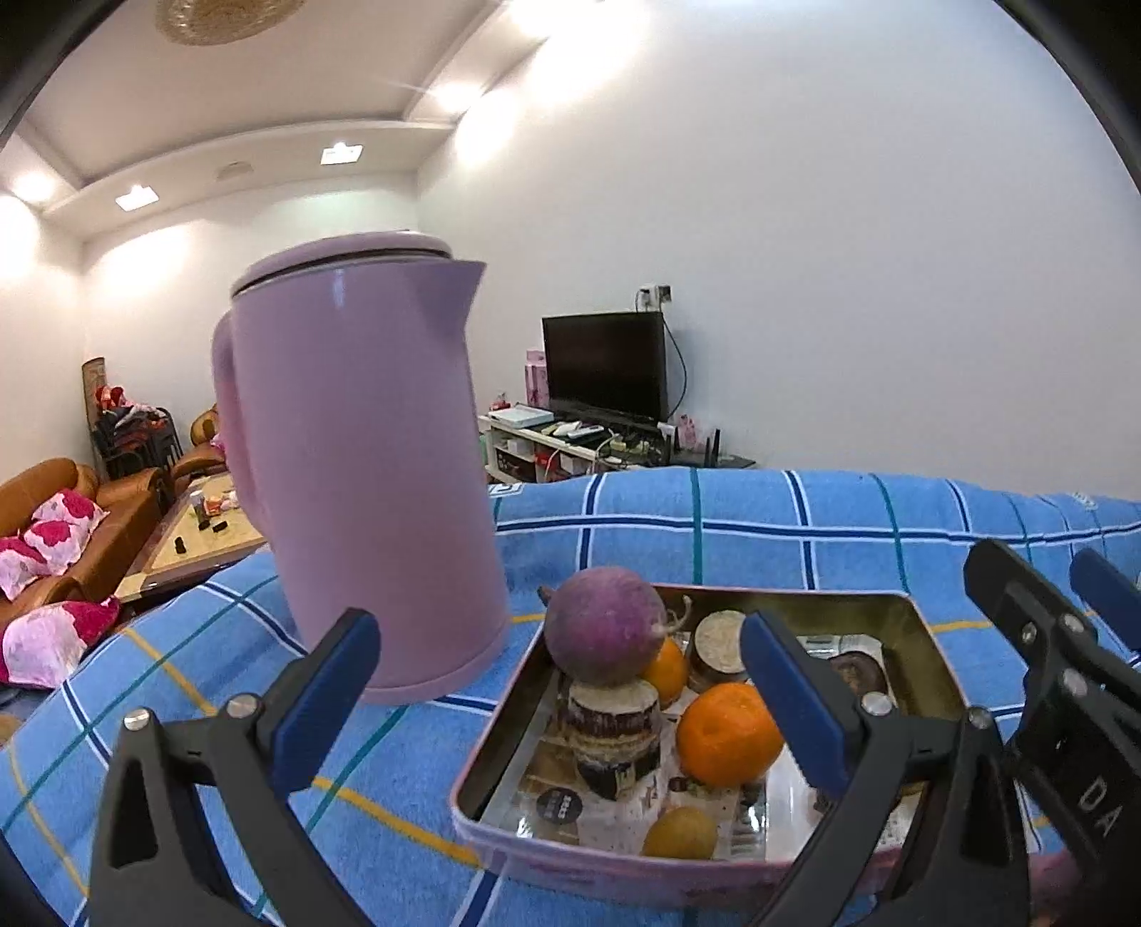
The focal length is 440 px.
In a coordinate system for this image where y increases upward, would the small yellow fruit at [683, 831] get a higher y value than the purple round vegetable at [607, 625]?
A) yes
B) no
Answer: B)
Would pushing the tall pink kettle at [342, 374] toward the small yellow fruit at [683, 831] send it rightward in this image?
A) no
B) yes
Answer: B)
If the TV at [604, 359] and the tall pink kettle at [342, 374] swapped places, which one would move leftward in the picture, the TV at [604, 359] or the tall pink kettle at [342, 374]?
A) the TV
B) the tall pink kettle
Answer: A)
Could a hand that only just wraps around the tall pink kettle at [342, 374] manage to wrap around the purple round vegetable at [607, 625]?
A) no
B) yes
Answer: B)
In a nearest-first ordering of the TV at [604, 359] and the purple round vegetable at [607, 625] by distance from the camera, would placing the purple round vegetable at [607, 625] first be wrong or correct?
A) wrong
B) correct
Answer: B)
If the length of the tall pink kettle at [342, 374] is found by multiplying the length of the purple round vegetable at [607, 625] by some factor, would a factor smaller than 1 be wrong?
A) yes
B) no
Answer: A)
